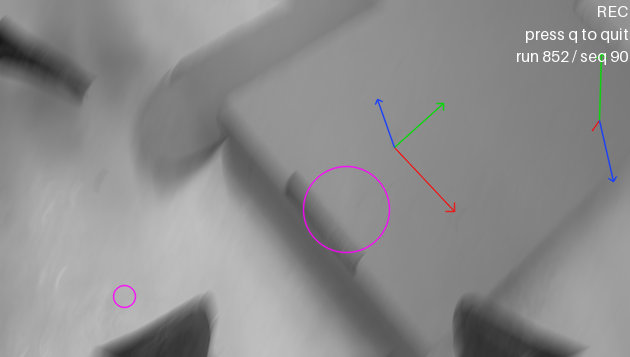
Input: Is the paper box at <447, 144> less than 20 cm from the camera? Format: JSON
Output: {"result": false}
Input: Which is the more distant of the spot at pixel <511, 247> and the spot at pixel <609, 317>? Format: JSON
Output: {"result": "spot at pixel <609, 317>"}
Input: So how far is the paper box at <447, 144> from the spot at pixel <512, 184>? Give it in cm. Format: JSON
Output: {"result_cm": 4.6}
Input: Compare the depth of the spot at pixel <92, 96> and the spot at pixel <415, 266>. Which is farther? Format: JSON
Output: {"result": "spot at pixel <92, 96>"}
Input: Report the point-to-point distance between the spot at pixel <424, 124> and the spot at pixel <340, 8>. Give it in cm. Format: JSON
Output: {"result_cm": 13.4}
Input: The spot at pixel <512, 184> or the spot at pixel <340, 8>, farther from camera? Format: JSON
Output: {"result": "spot at pixel <340, 8>"}
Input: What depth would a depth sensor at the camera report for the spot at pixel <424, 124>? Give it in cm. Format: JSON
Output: {"result_cm": 28.7}
